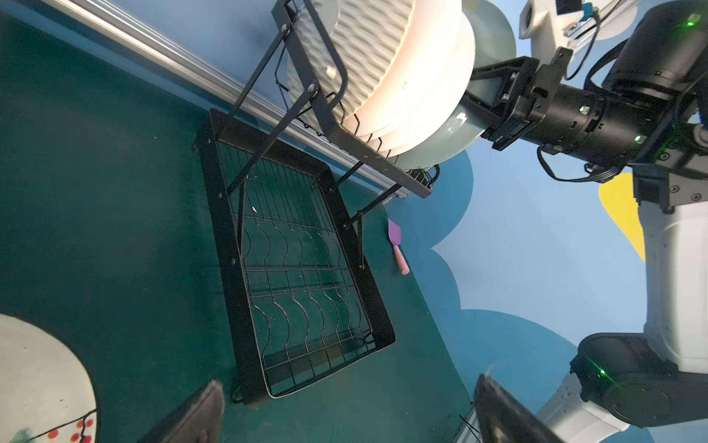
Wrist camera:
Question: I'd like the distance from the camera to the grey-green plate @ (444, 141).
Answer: 12.1 inches

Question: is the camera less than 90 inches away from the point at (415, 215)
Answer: Yep

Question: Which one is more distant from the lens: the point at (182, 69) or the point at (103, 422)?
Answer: The point at (182, 69)

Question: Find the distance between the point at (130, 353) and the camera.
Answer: 9.5 inches

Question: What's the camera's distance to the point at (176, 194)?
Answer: 13.7 inches

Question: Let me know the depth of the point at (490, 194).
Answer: 29.5 inches

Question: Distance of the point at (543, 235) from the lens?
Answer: 26.4 inches

